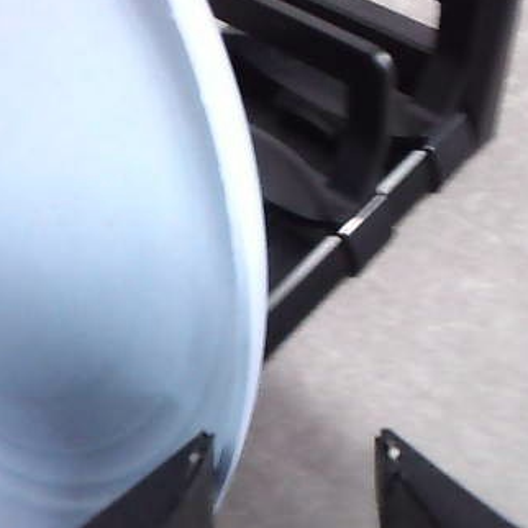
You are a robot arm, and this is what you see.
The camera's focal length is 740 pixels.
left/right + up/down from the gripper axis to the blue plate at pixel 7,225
Move the gripper 6.1 cm to the left and 3.2 cm up.
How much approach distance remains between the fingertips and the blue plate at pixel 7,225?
Looks like 4.7 cm.
